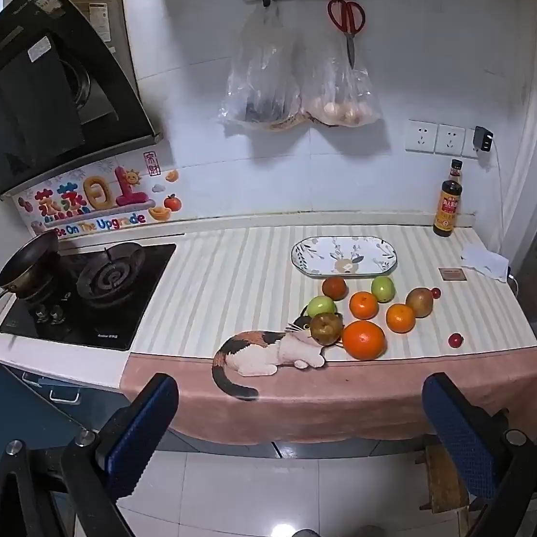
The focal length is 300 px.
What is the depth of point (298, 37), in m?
0.478
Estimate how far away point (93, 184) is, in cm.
76.8
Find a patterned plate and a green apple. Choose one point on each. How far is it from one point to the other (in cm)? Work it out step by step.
Patterned plate: pixel (320, 257), depth ≈ 77.8 cm
Green apple: pixel (382, 288), depth ≈ 64.1 cm
Gap in the image plane ≈ 15.2 cm
Depth gap = 77.8 - 64.1 = 13.7 cm
Distance = √(gap in the image plane² + depth gap²) = √(15.2² + 13.7²) = 20.5 cm
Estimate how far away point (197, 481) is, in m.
1.013
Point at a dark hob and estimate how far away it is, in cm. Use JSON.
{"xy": [97, 296], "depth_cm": 68.7}
